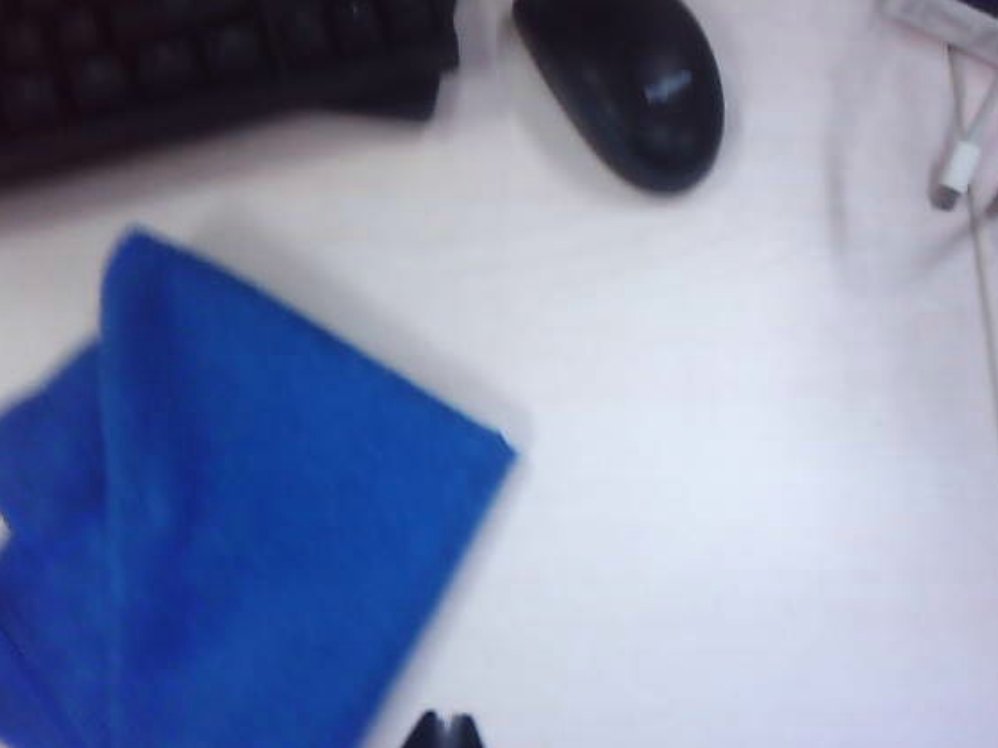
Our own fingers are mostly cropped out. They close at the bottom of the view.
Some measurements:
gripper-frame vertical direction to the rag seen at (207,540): Down
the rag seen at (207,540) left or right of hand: Left
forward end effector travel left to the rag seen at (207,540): 15 centimeters
